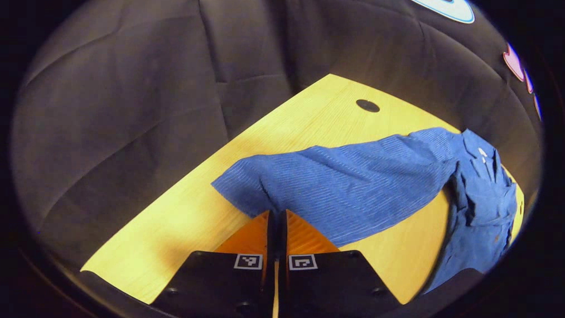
What is the distance between the camera and the spot at 217,187?
1) 19 cm 2) 39 cm
Answer:
1)
What's the depth to the spot at 361,111?
1) 65 cm 2) 9 cm 3) 33 cm 4) 17 cm
Answer:
3)
Could you check which is nearer to the camera, the spot at 236,160 or the spot at 329,97?
1) the spot at 329,97 2) the spot at 236,160
Answer:
2)
Which one is closer up, the spot at 377,68 or the spot at 234,71?
1) the spot at 377,68 2) the spot at 234,71
Answer:
1)
What's the range from the camera to the spot at 346,280?
1) 6 cm 2) 3 cm
Answer:
1)
